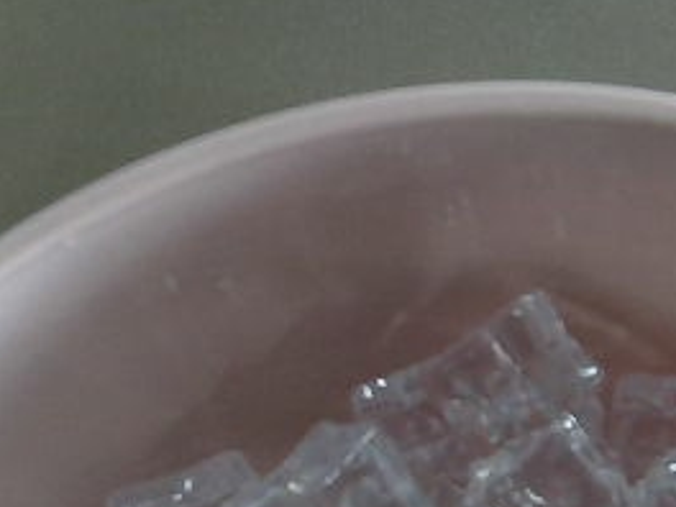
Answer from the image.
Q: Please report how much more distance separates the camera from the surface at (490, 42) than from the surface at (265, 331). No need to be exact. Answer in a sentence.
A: Along the viewing axis, the surface at (490, 42) lies beyond the surface at (265, 331) by 6 cm.
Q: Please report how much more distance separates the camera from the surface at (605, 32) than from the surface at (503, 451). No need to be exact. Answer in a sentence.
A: Along the viewing axis, the surface at (605, 32) lies beyond the surface at (503, 451) by 5 cm.
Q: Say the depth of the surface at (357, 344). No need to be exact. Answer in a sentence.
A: The surface at (357, 344) lies at roughly 19 cm from the camera.
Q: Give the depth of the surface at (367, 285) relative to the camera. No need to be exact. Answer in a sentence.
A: The z-distance from the camera to the surface at (367, 285) is 17 cm.
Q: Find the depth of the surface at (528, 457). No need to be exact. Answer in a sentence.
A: The surface at (528, 457) is at a depth of 18 cm.
